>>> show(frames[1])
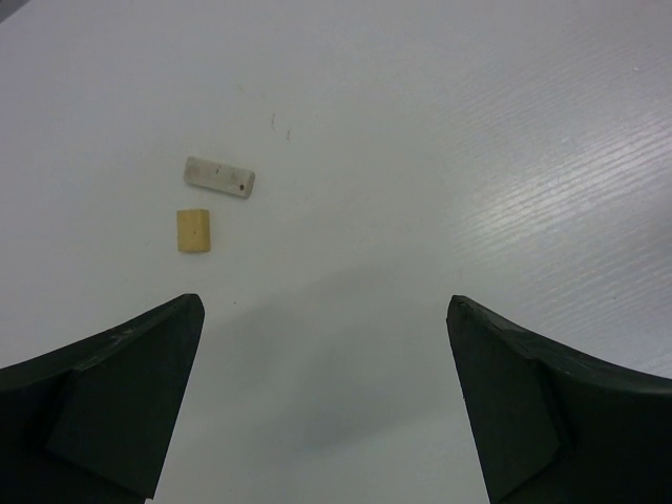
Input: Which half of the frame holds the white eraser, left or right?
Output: Left
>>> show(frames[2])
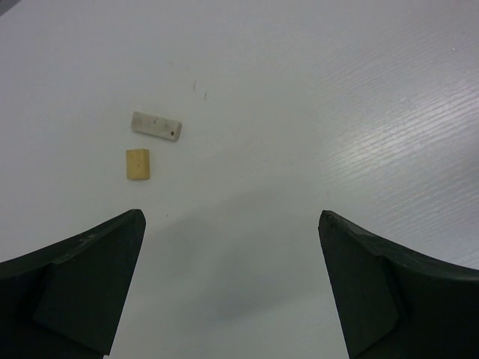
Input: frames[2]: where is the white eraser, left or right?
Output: Left
